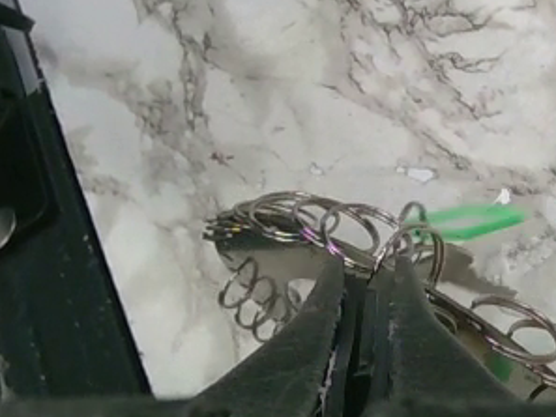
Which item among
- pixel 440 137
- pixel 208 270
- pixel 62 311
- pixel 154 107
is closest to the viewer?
pixel 440 137

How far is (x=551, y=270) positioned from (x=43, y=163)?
29.6 cm

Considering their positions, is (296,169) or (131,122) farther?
(131,122)

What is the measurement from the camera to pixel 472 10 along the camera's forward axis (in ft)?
1.191

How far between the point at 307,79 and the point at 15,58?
22.4 centimetres

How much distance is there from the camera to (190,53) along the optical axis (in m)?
0.445

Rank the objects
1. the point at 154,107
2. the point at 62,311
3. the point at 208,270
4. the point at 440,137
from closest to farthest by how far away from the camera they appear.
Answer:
the point at 440,137, the point at 208,270, the point at 62,311, the point at 154,107

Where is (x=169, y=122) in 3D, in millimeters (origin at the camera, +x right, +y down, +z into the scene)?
(-59, -48, 423)

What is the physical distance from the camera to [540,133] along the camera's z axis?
1.020 ft

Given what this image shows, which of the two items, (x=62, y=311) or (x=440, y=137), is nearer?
(x=440, y=137)

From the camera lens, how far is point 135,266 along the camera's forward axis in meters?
0.383

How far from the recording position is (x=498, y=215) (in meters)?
0.302

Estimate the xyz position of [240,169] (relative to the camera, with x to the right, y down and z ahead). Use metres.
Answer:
(-0.018, -0.020, 0.382)

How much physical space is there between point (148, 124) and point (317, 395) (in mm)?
365

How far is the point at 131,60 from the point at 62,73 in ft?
0.174

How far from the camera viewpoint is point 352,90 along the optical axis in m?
0.374

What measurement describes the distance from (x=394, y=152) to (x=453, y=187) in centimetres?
3.8

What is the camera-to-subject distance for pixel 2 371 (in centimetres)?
38.5

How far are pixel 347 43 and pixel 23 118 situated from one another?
0.674ft

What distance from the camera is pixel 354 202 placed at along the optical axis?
33.8cm

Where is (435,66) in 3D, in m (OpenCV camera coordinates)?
(0.078, -0.071, 0.356)

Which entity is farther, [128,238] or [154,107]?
[154,107]

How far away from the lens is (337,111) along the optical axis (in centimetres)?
37.1
